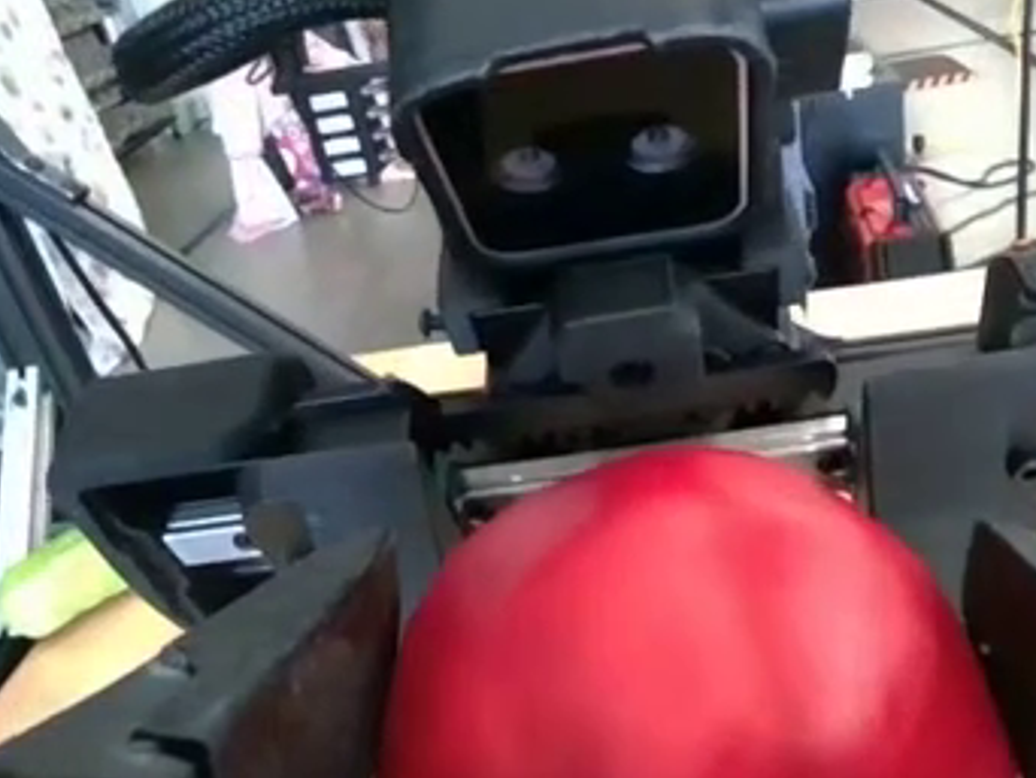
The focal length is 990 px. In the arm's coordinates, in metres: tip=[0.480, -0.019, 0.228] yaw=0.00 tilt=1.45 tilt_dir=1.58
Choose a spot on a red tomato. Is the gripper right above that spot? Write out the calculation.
Red tomato: at (701, 764)
Where the gripper would land: (690, 582)
Offset right in the picture ≈ -0.001 m
Offset up in the picture ≈ -0.031 m
Picture right, in the arm's axes = (cos(yaw), sin(yaw)) = (cos(0.00), sin(0.00)) = (1.000, 0.000)
Picture up, in the arm's axes = (-sin(yaw), cos(yaw)) = (0.000, 1.000)
Move = offset right × picture right + offset up × picture up = -0.001 × (1.000, 0.000) + (-0.031) × (0.000, 1.000) = (-0.001, -0.031) m
New position = tip + move = (0.480, -0.019) + (-0.001, -0.031) = (0.479, -0.050) m
Distance to move = √((-0.001)² + (-0.031)²) = 0.031 m
Lined up (within 0.02 m)? 0.031 ≥ 0.02, so no
